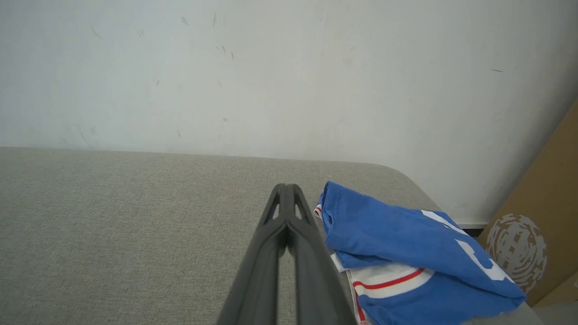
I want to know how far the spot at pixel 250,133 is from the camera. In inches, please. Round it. 24 in.
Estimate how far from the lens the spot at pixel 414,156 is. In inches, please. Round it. 25 in.
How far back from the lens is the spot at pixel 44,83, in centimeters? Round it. 52 cm.
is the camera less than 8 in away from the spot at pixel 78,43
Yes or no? No.
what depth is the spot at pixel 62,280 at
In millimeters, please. 208 mm.
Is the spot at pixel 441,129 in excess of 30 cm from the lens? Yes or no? Yes.
